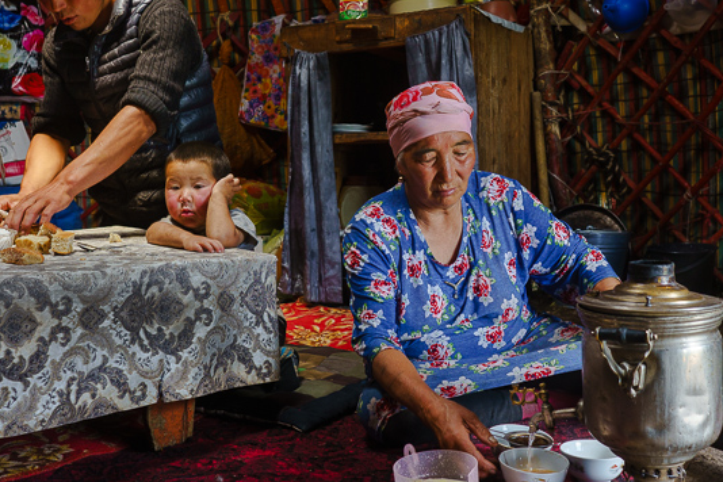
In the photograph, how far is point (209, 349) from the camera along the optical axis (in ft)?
4.78

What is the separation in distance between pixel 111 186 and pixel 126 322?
0.75 m

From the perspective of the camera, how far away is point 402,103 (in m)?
1.58

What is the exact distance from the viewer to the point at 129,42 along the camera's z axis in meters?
1.77

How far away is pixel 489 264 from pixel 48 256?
95 centimetres

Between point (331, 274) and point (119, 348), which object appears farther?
point (331, 274)

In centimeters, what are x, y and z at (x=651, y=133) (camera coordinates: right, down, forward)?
(136, -50, 334)

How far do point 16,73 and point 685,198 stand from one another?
3.60m

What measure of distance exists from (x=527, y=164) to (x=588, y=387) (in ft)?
8.28

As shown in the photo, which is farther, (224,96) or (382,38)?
(224,96)

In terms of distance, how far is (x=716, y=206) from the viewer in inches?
125

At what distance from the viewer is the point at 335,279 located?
11.4 feet

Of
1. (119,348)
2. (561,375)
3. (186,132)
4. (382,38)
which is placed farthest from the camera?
(382,38)

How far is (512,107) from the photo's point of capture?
341cm

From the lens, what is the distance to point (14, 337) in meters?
1.18

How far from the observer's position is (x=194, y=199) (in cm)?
179

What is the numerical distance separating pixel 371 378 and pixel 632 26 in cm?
241

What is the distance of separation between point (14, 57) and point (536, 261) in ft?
11.7

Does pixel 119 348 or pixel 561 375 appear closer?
pixel 119 348

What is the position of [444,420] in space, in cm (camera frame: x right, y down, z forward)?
(15, 31, 126)

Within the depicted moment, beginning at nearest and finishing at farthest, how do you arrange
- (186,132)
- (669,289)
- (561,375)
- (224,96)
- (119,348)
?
(669,289), (119,348), (561,375), (186,132), (224,96)

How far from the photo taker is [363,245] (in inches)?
60.6

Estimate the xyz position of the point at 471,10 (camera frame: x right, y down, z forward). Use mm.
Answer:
(481, -1008, 3098)
